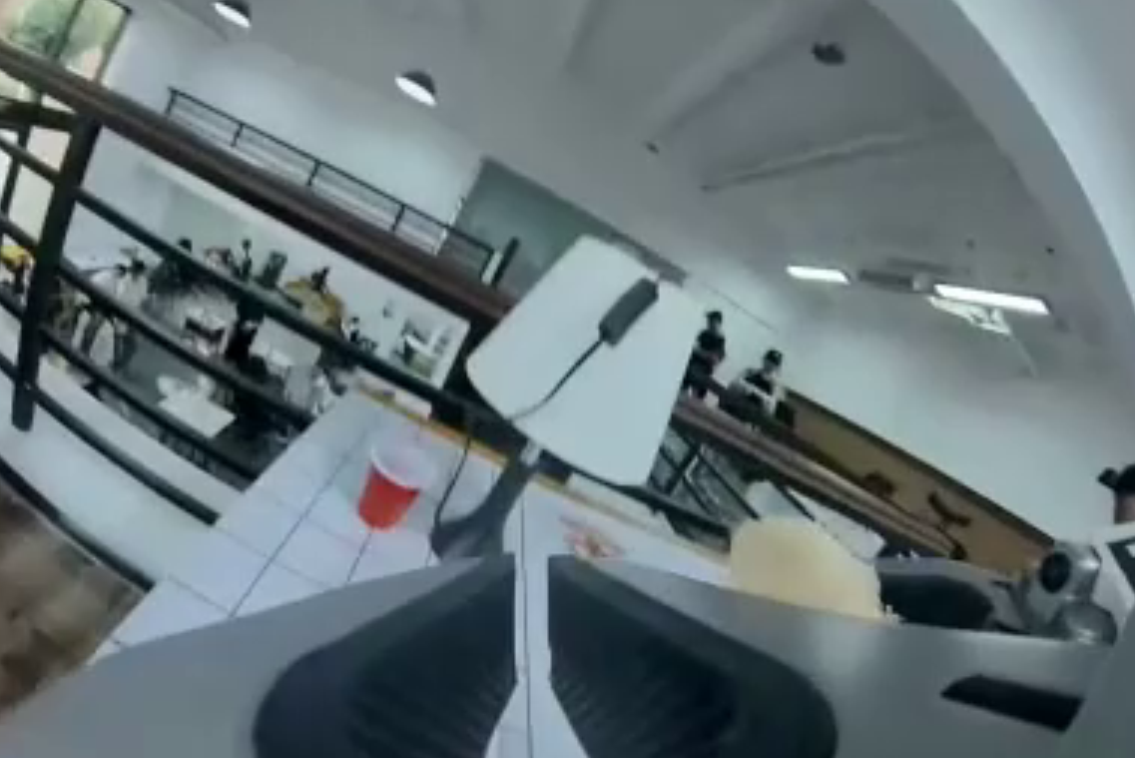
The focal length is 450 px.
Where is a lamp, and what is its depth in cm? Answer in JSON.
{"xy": [582, 367], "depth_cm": 36.6}
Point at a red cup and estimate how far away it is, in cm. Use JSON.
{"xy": [396, 471], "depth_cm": 44.4}
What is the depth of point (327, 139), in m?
5.463
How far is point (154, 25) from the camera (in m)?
4.225
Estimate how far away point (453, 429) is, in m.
0.785
